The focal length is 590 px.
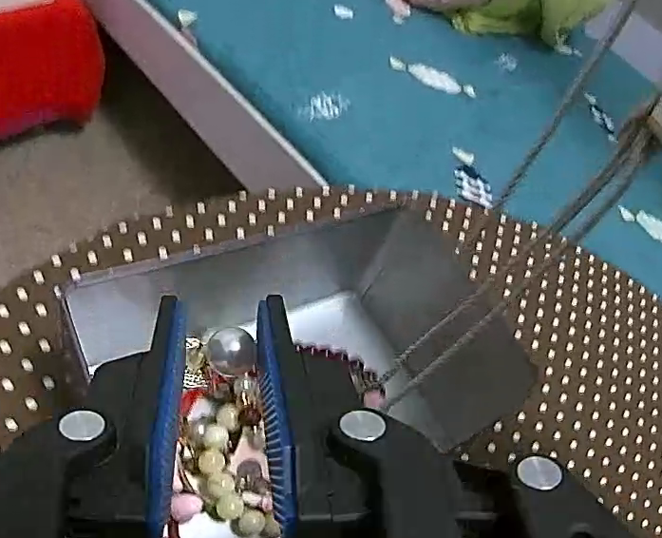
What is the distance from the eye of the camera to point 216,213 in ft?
0.937

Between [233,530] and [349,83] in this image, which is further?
[349,83]

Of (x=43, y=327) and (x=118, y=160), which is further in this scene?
(x=118, y=160)

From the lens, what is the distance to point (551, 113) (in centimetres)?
109.0

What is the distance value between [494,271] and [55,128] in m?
1.174

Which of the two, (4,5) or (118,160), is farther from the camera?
(118,160)

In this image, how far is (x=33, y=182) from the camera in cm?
109.5

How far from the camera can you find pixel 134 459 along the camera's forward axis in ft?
0.254

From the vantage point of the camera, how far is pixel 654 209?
100.0 cm

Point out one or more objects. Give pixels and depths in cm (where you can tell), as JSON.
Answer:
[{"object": "silver pearl-like bead", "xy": [229, 351], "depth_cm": 22.7}, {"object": "open white jewelry box", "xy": [297, 278], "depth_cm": 23.6}, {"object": "silver chain necklace", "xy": [625, 153]}, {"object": "teal bed", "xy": [408, 60], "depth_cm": 103.2}]

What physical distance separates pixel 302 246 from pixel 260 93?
2.226 feet

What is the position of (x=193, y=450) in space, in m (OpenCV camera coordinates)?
(-0.047, 0.067, 0.200)

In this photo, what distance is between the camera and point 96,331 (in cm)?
18.5

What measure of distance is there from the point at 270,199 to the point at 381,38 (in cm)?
85.7

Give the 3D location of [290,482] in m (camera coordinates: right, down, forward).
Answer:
(-0.005, 0.031, 0.080)

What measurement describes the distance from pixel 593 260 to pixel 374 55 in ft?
2.437

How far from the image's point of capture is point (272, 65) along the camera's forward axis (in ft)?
2.885

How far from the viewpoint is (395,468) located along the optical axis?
0.256ft
